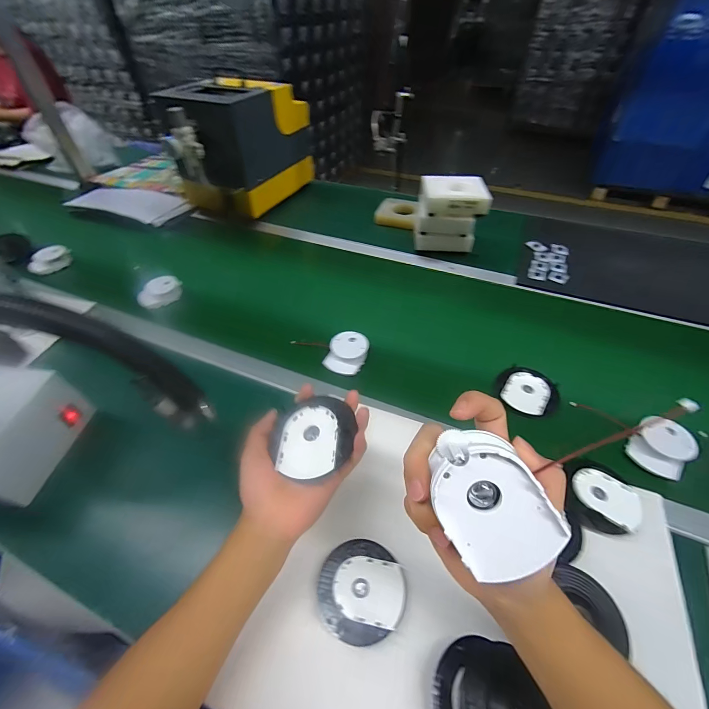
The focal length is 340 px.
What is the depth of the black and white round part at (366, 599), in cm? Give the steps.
Opposite edges: (361, 538), (361, 647)
Real size ≈ 12.2 cm
Size in pixels = 647 − 538 = 109 px
Depth = focal length × real size ÷ size in pixels = 340 × 12.2 ÷ 109 = 38.1 cm
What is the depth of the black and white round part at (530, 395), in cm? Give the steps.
Opposite edges: (495, 391), (559, 391)
Real size ≈ 10.3 cm
Size in pixels = 559 − 495 = 64 px
Depth = focal length × real size ÷ size in pixels = 340 × 10.3 ÷ 64 = 54.7 cm
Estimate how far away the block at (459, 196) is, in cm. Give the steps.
Opposite edges: (419, 196), (492, 197)
Real size ≈ 17.4 cm
Size in pixels = √((492 − 419)² + (197 − 196)²) = 73 px
Depth = focal length × real size ÷ size in pixels = 340 × 17.4 ÷ 73 = 81.0 cm
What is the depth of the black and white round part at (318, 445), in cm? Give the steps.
Opposite edges: (270, 433), (357, 433)
Real size ≈ 9.1 cm
Size in pixels = 357 − 270 = 87 px
Depth = focal length × real size ÷ size in pixels = 340 × 9.1 ÷ 87 = 35.6 cm
